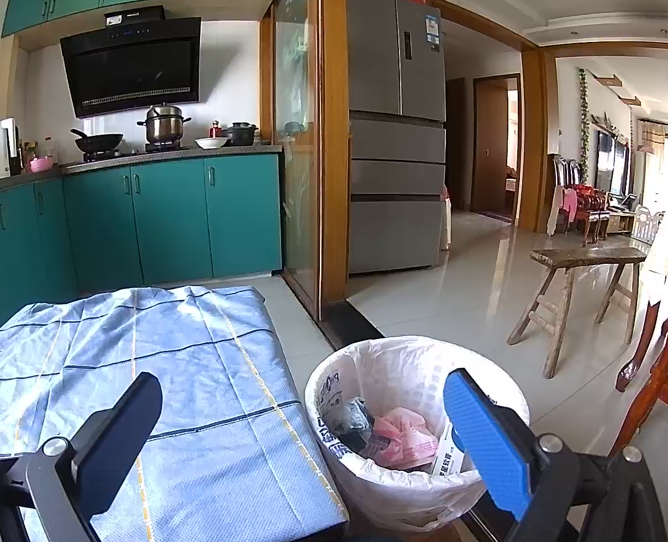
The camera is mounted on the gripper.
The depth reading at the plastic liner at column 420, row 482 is 26.1 cm.
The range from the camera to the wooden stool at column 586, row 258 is 108.8 cm.
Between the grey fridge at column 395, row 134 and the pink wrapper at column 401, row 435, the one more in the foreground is the pink wrapper.
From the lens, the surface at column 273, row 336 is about 49.7 cm away.
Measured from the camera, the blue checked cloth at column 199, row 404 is 33.9 cm away.
